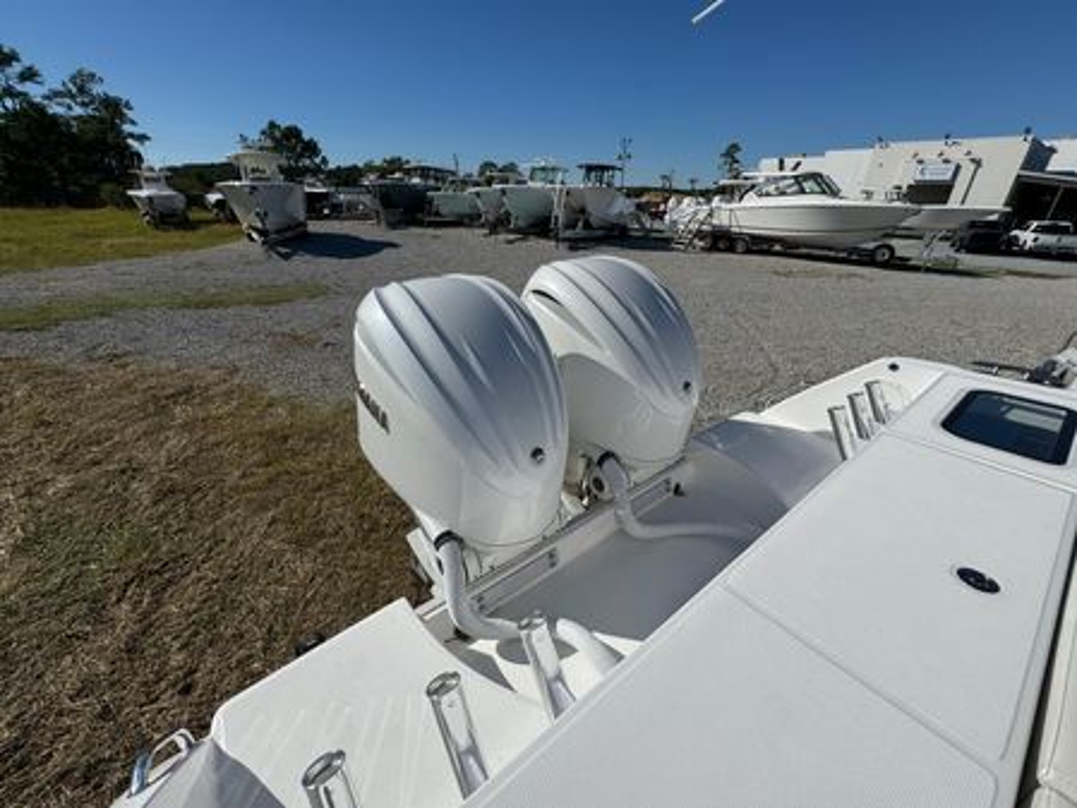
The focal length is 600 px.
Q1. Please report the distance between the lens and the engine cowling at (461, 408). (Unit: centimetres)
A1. 153.0

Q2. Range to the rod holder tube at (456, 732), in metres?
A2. 1.123

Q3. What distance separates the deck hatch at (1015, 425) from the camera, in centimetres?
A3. 180.0

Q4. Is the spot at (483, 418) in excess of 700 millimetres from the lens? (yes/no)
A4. Yes.

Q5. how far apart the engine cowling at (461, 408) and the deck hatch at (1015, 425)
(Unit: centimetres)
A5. 164.3

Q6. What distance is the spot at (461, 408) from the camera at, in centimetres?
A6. 153.0

